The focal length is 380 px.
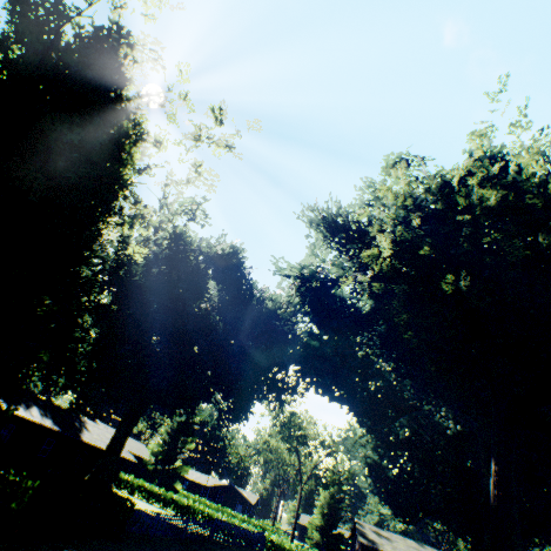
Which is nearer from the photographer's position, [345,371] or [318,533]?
[345,371]

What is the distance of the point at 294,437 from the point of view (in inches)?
2499

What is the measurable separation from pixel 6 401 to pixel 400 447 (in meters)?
35.8

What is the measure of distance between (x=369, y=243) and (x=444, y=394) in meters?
12.4

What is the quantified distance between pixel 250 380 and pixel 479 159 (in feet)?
93.0

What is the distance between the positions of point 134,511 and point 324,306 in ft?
65.5

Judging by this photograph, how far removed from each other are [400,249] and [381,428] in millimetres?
12634

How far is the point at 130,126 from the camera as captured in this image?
15.3 metres

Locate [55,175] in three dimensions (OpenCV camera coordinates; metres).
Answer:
(-8.98, -4.07, 14.76)

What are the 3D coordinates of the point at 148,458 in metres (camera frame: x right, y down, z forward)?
(-21.44, 30.91, 61.55)

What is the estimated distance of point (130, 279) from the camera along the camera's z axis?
35.0m

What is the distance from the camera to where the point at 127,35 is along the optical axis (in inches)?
503

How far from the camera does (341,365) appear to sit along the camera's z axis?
95.7 feet

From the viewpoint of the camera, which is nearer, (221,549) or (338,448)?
(221,549)

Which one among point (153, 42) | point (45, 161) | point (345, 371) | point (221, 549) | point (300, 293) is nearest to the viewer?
point (153, 42)

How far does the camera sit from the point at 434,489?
39737mm

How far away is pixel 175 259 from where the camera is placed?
3435cm

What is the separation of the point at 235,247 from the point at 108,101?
955 inches

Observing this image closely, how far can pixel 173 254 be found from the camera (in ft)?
110

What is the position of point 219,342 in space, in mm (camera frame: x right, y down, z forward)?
(-5615, 6618, 36638)

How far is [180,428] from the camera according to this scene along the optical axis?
63.9 metres

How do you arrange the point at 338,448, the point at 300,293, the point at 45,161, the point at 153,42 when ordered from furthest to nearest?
1. the point at 338,448
2. the point at 300,293
3. the point at 45,161
4. the point at 153,42
